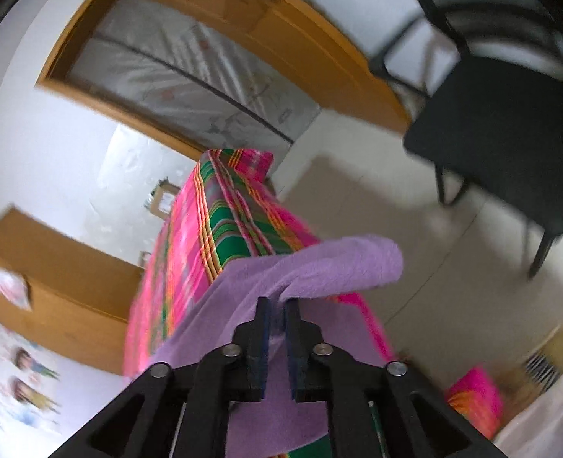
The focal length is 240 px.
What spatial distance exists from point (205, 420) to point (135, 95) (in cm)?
186.8

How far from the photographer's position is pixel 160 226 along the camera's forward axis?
59.94 inches

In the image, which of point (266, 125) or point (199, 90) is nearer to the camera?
point (199, 90)

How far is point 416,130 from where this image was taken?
469 mm

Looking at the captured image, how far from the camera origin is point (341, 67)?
2.608 ft

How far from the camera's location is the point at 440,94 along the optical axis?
428 mm

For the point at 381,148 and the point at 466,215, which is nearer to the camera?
the point at 466,215

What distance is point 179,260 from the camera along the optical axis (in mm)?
380

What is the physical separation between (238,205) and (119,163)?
1.36 m

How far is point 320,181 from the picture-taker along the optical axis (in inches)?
54.84

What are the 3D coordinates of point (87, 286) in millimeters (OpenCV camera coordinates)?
(-1249, 349, 1109)

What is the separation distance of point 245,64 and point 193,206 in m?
1.52

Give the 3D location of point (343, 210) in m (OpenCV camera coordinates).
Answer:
(0.309, -0.094, 1.159)

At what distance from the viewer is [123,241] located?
4.838ft

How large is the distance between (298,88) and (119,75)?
4.495 ft

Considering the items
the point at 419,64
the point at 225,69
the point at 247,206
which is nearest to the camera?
the point at 247,206

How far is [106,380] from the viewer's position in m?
1.25
